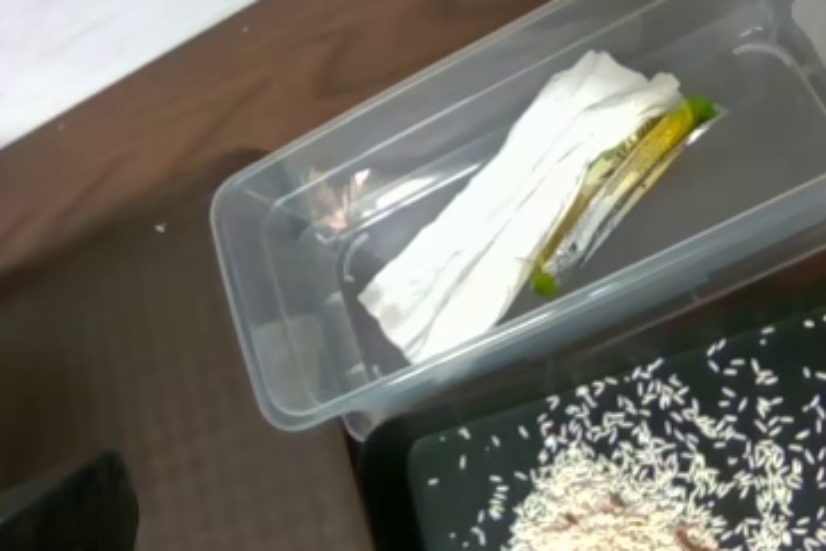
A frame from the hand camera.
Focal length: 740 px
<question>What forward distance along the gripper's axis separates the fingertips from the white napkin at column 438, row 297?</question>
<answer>Approximately 29 centimetres.</answer>
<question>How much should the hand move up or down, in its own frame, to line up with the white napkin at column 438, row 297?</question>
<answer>12 centimetres down.</answer>
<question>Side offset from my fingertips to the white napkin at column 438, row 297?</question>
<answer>3 centimetres to the left.</answer>
